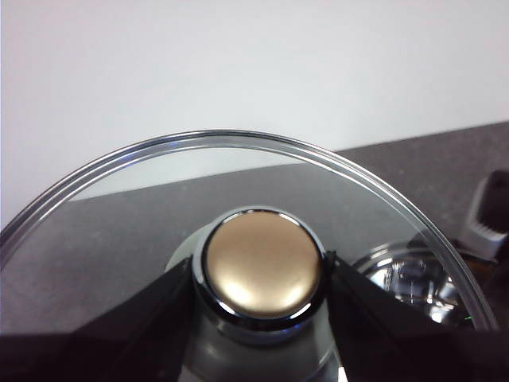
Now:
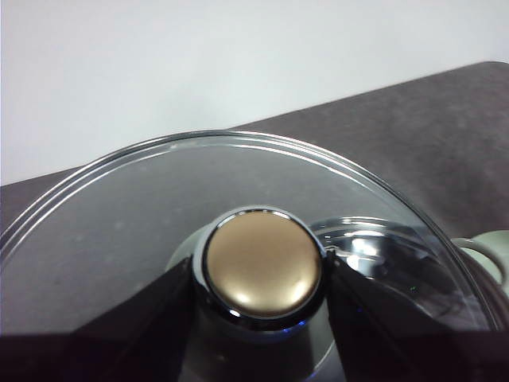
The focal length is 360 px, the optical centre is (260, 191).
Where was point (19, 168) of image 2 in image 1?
[136, 173]
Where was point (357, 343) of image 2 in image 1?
on the gripper
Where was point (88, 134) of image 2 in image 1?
[196, 149]
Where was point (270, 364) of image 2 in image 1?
moved
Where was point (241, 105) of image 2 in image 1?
[331, 133]
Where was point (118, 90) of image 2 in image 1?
[226, 113]
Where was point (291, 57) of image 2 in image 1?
[385, 92]
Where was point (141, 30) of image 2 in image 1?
[254, 63]
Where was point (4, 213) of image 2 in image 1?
[120, 209]
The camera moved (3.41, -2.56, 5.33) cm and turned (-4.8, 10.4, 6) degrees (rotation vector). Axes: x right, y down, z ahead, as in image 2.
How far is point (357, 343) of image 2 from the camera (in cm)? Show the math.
In image 1: it moves with the camera, so can't triangulate
Depth ≈ 9.4 cm
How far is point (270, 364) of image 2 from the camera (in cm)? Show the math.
In image 1: it moved, so can't triangulate
Depth ≈ 11.7 cm
